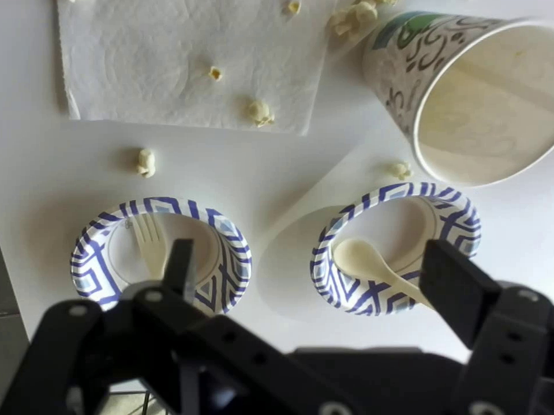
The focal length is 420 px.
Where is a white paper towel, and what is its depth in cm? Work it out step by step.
Pixel: (143, 45)
Endpoints: (63, 67), (321, 67)
Span in the image = 321 - 63 = 258 px
True span: about 18.2 cm
Depth = focal length * true span / span in the image = 420 * 18.2 / 258 = 29.6 cm
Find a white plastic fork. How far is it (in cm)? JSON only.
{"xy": [148, 231], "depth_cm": 36.9}
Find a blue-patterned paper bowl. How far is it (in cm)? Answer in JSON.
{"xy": [358, 295], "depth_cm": 42.3}
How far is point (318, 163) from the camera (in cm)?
35.4
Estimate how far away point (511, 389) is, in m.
0.07
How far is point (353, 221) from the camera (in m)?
0.39
